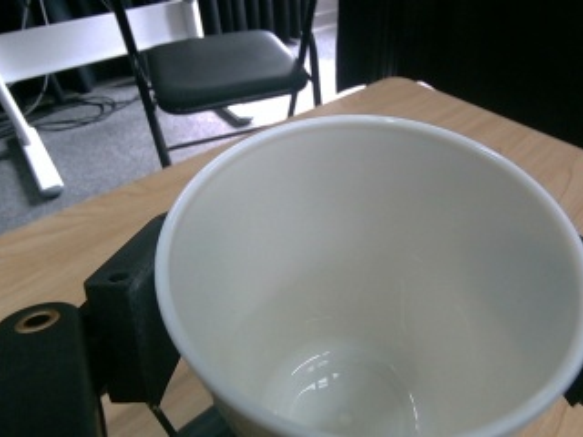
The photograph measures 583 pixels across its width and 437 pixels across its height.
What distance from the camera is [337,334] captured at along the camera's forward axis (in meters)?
0.131

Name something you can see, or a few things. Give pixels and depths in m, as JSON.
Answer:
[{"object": "cup", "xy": [374, 274], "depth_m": 0.115}]

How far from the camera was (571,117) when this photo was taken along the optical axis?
1057mm

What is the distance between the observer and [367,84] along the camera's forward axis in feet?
4.909

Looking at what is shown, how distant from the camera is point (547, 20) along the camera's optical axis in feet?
3.326

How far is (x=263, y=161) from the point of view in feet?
0.297

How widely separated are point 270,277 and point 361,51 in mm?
1491

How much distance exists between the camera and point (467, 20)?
1213 mm

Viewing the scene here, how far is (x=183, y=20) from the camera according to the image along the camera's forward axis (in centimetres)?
168.5

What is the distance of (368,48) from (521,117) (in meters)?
0.579

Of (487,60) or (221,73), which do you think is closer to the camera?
(221,73)

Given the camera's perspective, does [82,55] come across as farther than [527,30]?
Yes

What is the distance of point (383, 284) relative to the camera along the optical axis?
0.116 metres

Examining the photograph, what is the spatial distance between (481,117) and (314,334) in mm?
397

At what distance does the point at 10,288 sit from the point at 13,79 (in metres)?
1.506

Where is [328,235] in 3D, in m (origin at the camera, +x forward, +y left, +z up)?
(0.108, -0.010, -0.005)

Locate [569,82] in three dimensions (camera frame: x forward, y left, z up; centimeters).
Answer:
(102.8, -75.7, 37.0)

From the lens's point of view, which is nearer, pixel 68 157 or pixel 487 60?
pixel 487 60
